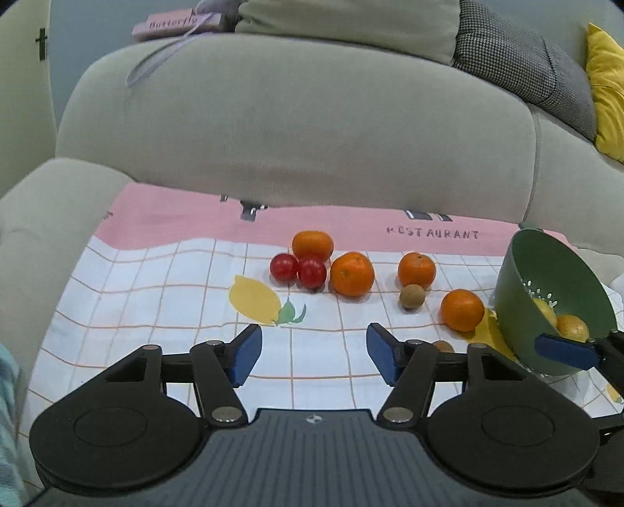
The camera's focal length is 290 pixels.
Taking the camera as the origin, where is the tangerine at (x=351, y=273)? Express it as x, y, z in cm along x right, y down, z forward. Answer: [3.7, 1.3, 28.4]
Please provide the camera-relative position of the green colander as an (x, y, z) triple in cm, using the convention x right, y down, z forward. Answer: [32.2, 1.2, 32.1]
